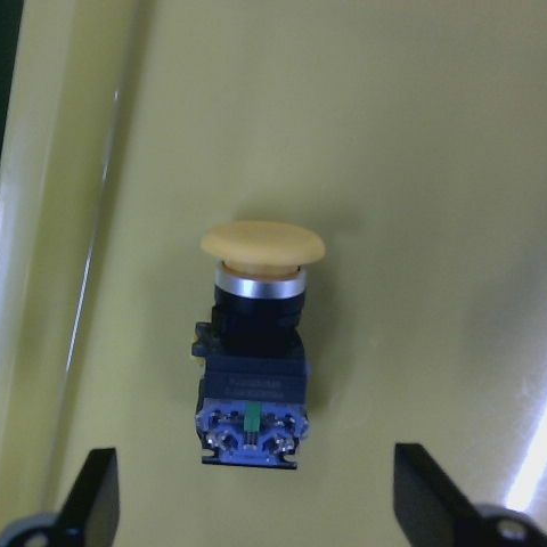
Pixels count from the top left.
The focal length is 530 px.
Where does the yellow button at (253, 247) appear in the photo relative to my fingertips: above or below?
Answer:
Above
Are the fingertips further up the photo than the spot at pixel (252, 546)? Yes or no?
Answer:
Yes
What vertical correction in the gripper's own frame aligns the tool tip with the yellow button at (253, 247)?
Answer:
Up 0.065 meters
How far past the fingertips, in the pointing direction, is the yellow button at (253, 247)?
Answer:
0.006 meters
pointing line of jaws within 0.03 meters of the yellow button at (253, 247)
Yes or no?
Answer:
No
